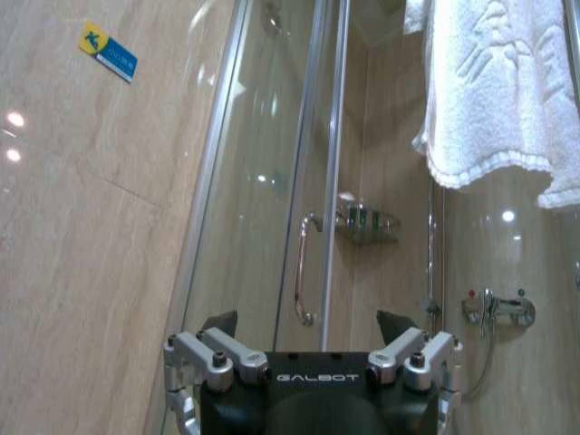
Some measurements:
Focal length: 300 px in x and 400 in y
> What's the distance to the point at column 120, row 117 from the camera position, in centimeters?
About 72 cm.
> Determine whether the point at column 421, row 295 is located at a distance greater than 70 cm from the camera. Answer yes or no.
Yes.
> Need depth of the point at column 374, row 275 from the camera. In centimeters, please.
About 134 cm.
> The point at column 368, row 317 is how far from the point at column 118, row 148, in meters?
About 1.06 m.
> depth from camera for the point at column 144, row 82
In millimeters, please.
About 773 mm.
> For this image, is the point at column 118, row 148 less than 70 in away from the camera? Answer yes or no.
Yes.
